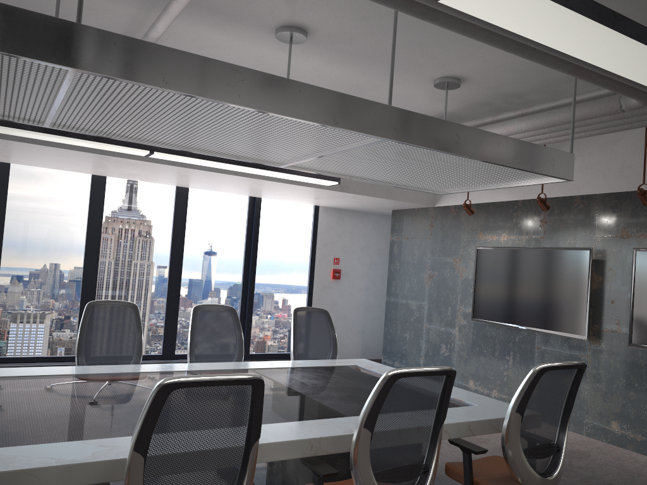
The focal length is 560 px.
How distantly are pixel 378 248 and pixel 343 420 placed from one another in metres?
7.03

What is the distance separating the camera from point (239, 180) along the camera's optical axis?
6.89 m

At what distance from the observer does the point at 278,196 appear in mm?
8282

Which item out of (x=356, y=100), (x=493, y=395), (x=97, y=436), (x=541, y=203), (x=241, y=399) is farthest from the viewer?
(x=493, y=395)

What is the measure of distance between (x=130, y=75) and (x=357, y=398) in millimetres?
2273

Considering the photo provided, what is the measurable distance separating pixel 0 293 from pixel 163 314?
2069mm

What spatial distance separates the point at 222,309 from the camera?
4.81 metres

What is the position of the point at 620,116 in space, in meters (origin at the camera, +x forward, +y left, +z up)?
(4.09, -2.17, 0.92)

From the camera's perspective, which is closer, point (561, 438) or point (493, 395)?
point (561, 438)

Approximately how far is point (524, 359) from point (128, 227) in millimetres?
5446

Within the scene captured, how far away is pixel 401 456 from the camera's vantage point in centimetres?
256

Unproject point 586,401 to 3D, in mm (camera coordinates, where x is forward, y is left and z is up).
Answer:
(5842, -2744, -1657)

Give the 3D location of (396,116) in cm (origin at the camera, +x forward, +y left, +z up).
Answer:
(317, -41, 71)

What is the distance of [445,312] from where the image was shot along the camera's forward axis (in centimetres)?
773

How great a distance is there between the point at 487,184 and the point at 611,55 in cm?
236

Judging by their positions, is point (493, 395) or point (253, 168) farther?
point (493, 395)

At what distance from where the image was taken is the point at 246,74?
8.87 ft

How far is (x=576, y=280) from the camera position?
19.4 ft

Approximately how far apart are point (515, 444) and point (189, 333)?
8.87 feet

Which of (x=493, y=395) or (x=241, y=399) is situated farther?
(x=493, y=395)

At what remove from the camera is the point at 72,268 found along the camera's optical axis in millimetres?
7436

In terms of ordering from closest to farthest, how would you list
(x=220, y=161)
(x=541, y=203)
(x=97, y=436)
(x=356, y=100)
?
1. (x=97, y=436)
2. (x=356, y=100)
3. (x=220, y=161)
4. (x=541, y=203)

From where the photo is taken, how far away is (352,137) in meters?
3.26
